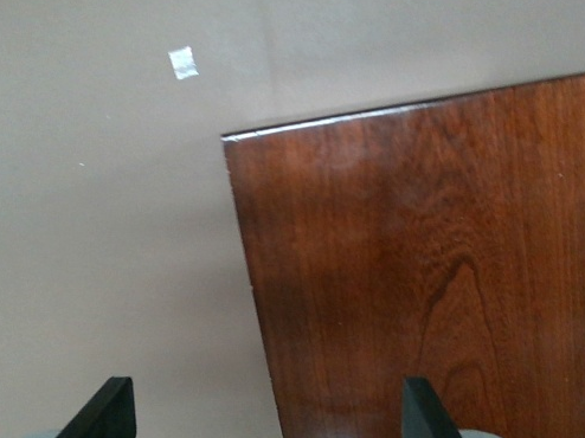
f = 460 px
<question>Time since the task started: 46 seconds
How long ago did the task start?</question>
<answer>46 seconds ago</answer>
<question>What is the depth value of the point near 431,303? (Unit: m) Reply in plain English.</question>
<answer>Around 0.347 metres.</answer>
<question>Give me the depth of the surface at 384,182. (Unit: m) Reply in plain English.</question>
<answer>Its depth is about 0.325 metres.</answer>
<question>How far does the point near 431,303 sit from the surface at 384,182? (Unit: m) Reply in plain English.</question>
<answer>Best guess: 0.101 metres.</answer>
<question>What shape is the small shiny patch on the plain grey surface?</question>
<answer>Roughly rectangular</answer>
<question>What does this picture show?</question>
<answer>A reddish-brown wood-grain panel or surface sits against a plain greyish background with a small shiny patch on it, and two dark gripper fingers show at the bottom edge.</answer>
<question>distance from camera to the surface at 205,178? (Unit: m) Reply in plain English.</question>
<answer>The depth is 0.535 metres.</answer>
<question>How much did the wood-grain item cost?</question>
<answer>I can't tell its price from the photo.</answer>
